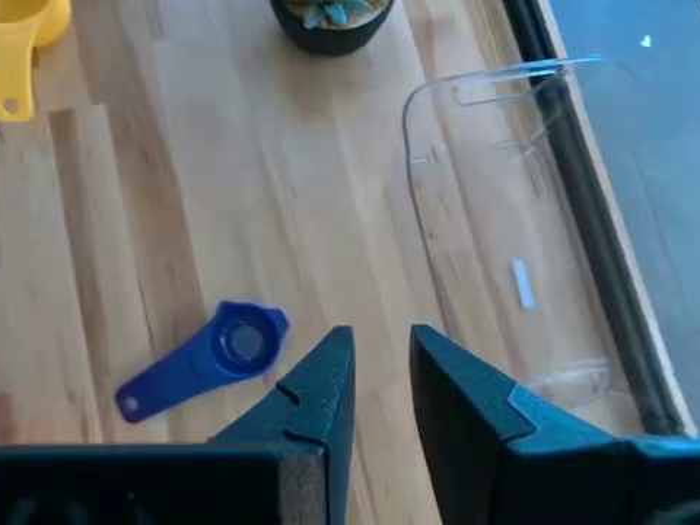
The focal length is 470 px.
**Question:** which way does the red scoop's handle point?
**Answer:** The scoop is blue, not red, and its handle points to the lower left.

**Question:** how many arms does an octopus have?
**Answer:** An octopus has eight arms.

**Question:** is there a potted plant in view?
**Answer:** Yes, part of a small plant in a dark pot shows at the top edge.

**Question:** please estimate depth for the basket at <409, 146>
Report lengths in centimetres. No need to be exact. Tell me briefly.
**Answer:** The camera sees the basket at <409, 146> at a depth of 41cm.

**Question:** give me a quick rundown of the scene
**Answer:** A dark two-fingered gripper is over a light wood surface with a blue scoop at the lower left and a clear plastic container on the right. Part of a yellow item is at the top left, and a small potted plant is cut off at the top. Past the dark edge on the right there's a blue-grey surface.

